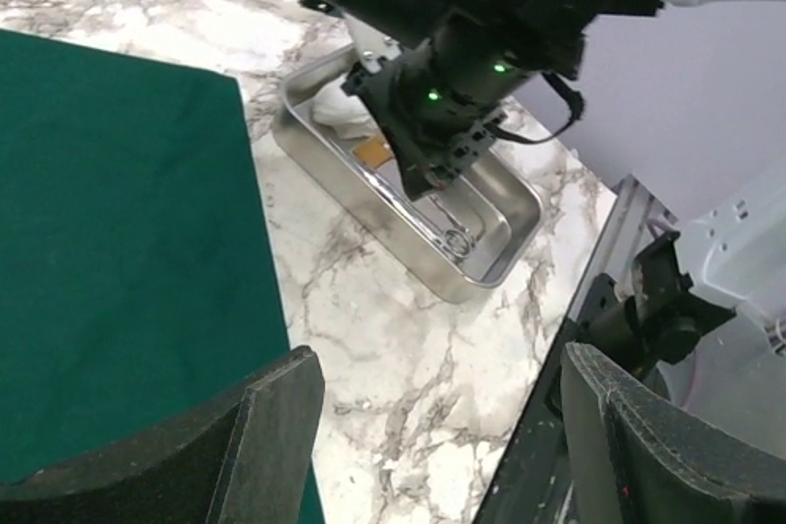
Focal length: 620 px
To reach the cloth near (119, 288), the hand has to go left.
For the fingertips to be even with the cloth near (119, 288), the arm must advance 15.7 centimetres.
